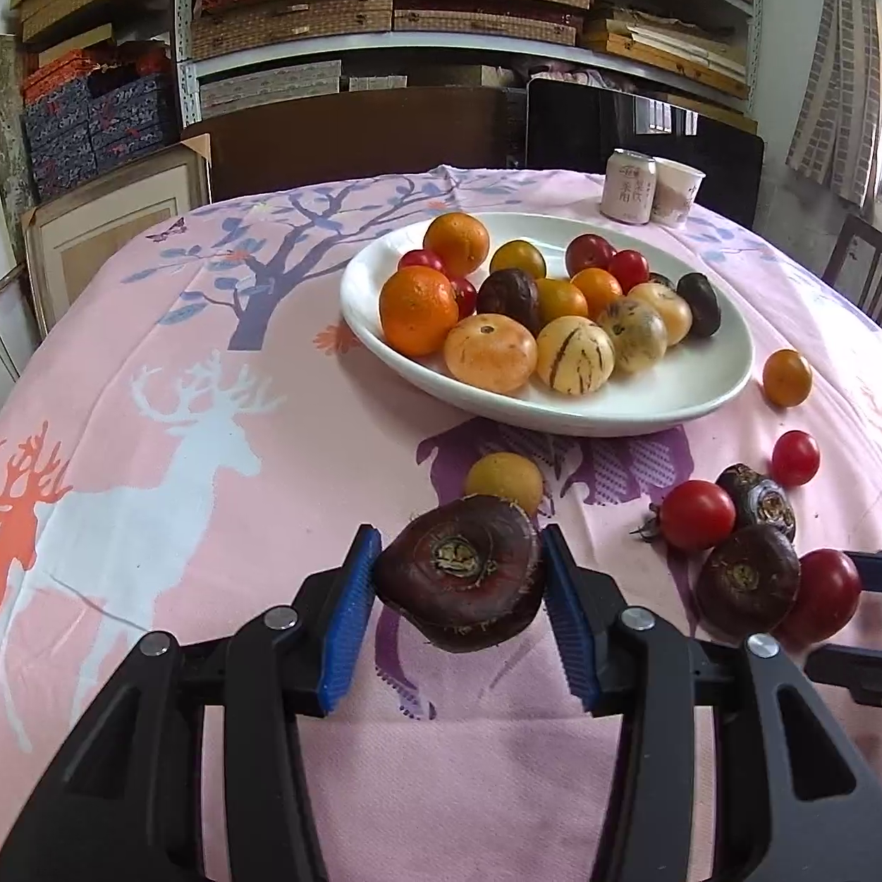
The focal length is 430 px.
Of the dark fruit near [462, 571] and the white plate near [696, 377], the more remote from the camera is the white plate.
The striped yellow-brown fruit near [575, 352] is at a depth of 19.2 centimeters.
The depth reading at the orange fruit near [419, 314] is 19.9 centimeters.
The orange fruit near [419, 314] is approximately 3.8 centimeters in width.
